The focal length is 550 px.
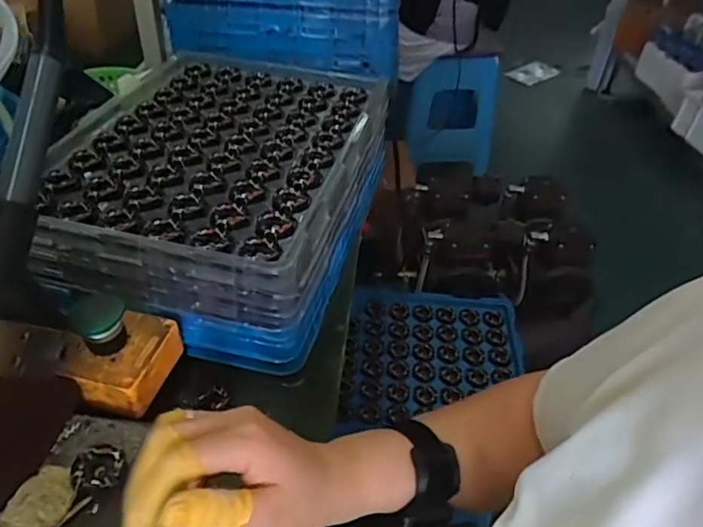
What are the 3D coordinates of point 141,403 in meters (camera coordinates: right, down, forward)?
(-0.153, 0.102, 0.401)

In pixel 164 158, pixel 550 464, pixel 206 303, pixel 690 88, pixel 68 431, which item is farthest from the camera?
pixel 690 88

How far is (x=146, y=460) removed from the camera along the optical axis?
296 mm

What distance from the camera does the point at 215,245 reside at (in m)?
0.425

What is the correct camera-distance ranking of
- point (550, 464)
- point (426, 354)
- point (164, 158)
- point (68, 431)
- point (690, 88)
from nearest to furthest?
1. point (550, 464)
2. point (68, 431)
3. point (164, 158)
4. point (426, 354)
5. point (690, 88)

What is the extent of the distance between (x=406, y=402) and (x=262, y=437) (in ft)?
1.571

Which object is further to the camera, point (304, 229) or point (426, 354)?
point (426, 354)

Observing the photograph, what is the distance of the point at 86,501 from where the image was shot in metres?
0.333

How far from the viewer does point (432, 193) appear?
1.087m

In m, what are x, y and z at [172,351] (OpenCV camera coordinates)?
(-0.138, 0.068, 0.423)

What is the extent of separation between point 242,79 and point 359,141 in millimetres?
194

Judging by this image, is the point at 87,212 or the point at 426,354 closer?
the point at 87,212

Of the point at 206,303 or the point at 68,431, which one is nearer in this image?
the point at 68,431

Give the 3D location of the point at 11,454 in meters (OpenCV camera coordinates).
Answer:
(-0.240, 0.135, 0.389)

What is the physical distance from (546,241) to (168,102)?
68.7 cm

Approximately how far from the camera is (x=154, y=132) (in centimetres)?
55.8

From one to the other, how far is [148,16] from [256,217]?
629 mm

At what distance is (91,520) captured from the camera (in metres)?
0.330

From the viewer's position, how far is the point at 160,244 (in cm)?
41.3

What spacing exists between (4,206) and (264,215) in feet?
0.829

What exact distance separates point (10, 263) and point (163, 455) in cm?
13.3

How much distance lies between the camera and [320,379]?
1.578ft

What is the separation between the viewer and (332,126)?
58.4 cm
